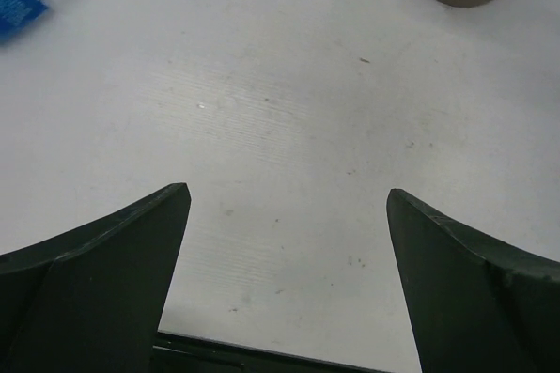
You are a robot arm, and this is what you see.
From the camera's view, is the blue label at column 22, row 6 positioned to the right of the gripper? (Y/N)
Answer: N
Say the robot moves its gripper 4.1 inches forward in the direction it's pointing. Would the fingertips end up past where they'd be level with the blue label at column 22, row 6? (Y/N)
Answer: N
